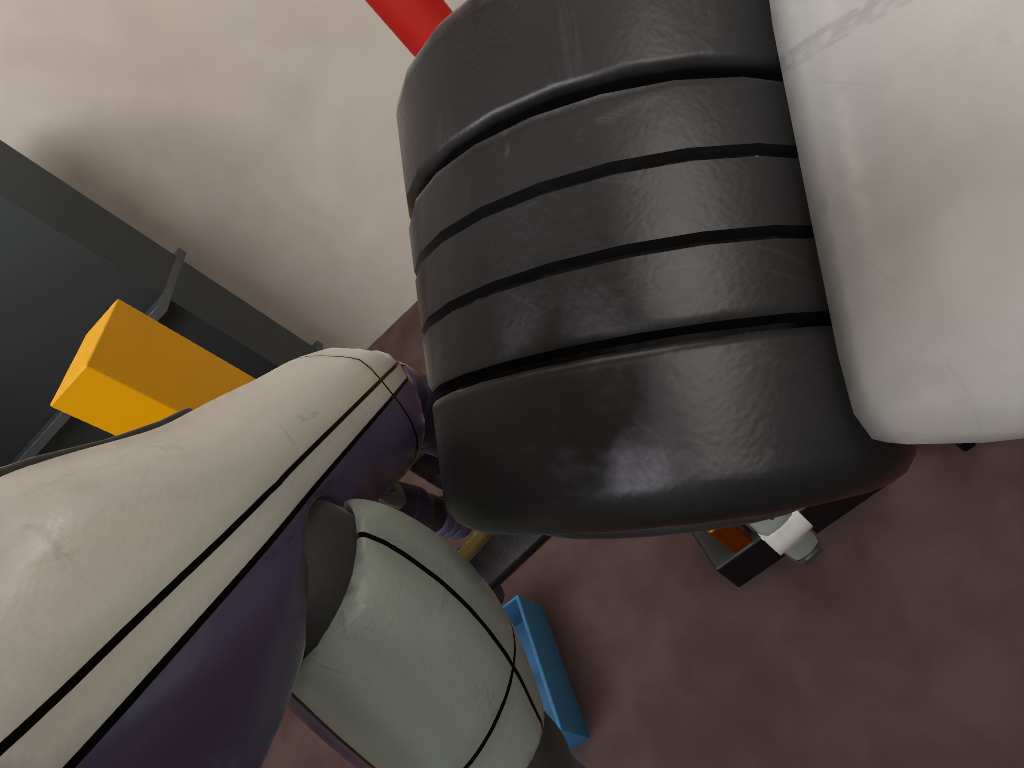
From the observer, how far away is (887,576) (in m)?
0.341

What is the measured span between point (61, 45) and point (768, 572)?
6.613ft

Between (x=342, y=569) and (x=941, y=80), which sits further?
(x=342, y=569)

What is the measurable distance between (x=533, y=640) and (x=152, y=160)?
6.199 feet

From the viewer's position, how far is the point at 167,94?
1.685m

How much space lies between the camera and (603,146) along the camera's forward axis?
6.8 centimetres

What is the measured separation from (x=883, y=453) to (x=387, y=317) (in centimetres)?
226.8

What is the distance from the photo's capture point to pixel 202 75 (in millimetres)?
1682

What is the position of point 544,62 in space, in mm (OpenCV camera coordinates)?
(4, -37, 71)

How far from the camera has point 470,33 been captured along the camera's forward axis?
77 mm

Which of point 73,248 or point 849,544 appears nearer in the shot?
point 849,544

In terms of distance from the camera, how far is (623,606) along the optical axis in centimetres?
43.4

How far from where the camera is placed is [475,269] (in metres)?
0.076

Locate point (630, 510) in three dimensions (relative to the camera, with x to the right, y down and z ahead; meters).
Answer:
(0.013, 0.014, 0.066)

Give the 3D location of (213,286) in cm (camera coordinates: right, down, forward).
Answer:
(-88.0, -28.7, 181.1)

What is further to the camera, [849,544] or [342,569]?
[849,544]

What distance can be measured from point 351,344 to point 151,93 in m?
0.971

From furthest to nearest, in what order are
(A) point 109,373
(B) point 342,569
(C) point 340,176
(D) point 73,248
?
(C) point 340,176, (D) point 73,248, (A) point 109,373, (B) point 342,569

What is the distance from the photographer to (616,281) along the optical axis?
2.63 inches

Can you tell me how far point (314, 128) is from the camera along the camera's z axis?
72.17 inches

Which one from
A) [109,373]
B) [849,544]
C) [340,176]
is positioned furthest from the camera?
[340,176]

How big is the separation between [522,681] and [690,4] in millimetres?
90

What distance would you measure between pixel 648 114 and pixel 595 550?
43.8 centimetres
